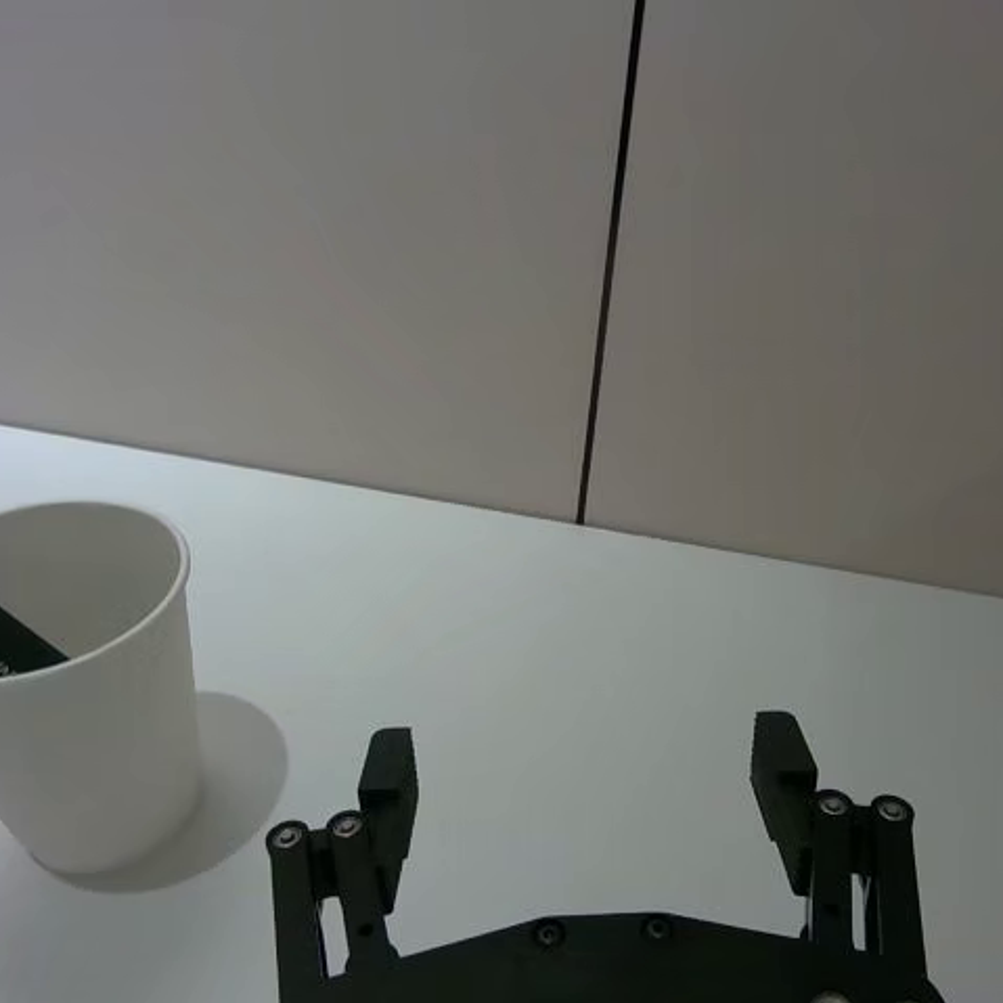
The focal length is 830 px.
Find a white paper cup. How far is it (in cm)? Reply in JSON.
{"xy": [78, 748], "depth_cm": 25.2}
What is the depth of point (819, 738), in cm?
38.0
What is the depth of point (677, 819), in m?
0.340
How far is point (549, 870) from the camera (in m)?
0.317
